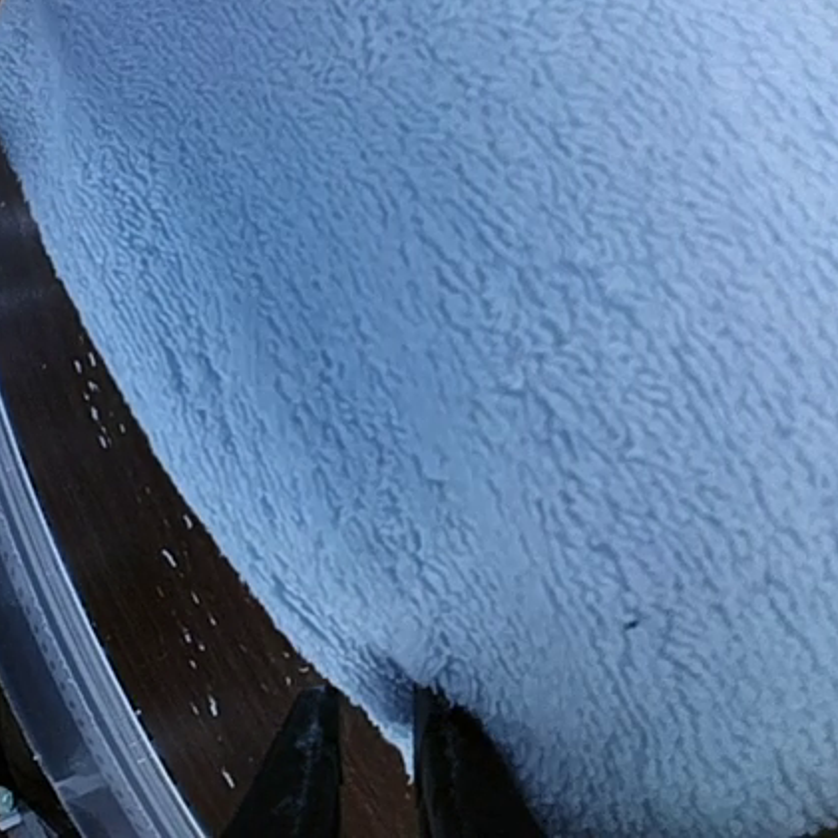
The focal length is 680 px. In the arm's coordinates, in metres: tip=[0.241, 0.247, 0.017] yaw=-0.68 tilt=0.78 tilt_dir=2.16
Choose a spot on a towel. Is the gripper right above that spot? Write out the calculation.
Towel: at (522, 241)
Spot straight below the gripper: (388, 712)
Offset right in the picture: about 0.019 m
Offset up in the picture: about 0.069 m
Picture right, in the arm's axes = (cos(yaw), sin(yaw)) = (cos(-0.68), sin(-0.68)) = (0.778, -0.629)
Picture up, in the arm's axes = (-sin(yaw), cos(yaw)) = (0.629, 0.778)
Move = offset right * picture right + offset up * picture up = 0.019 * (0.778, -0.629) + 0.069 * (0.629, 0.778) = (0.058, 0.042) m
Target = tip + move = (0.241, 0.247) + (0.058, 0.042) = (0.299, 0.289) m
Distance to move = sqrt(0.058^2 + 0.042^2) = 0.072 m
Lined up (within 0.02 m)? 0.072 >= 0.02, so no
